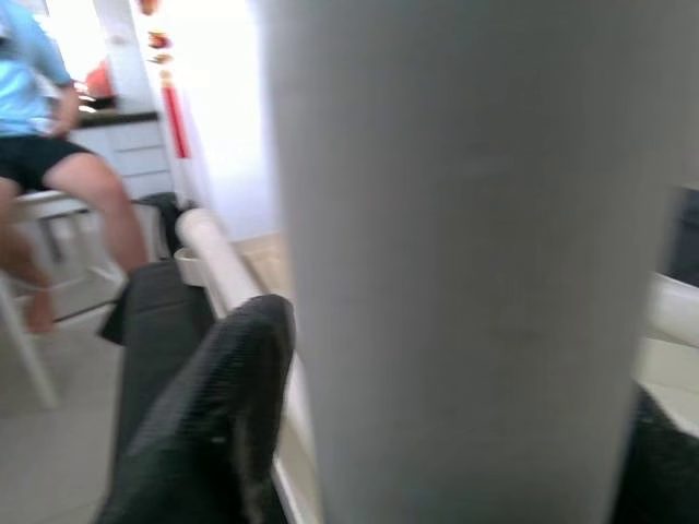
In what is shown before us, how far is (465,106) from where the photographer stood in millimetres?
41

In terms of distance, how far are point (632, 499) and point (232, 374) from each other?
5.9 cm

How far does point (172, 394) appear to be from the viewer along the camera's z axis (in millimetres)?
64

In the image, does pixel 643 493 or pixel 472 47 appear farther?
pixel 643 493

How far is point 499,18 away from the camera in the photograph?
3.8 cm

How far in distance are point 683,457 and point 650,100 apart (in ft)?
0.156

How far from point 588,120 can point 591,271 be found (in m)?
0.017

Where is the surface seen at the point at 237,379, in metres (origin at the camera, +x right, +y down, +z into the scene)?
(-0.017, 0.018, 0.067)

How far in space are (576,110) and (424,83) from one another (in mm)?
14

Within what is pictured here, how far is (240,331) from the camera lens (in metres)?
0.075

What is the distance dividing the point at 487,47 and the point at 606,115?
1.3 centimetres

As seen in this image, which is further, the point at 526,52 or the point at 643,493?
the point at 643,493

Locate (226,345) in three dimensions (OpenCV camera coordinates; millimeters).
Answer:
(-20, 14, 72)

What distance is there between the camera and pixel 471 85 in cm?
4.0

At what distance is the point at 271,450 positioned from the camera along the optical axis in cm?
7.1

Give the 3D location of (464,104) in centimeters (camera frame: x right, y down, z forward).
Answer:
(1.1, -1.4, 4.1)

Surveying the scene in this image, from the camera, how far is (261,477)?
6.6cm

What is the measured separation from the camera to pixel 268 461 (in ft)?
0.227

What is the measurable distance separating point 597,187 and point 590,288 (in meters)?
0.012

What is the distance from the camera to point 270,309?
0.084 meters
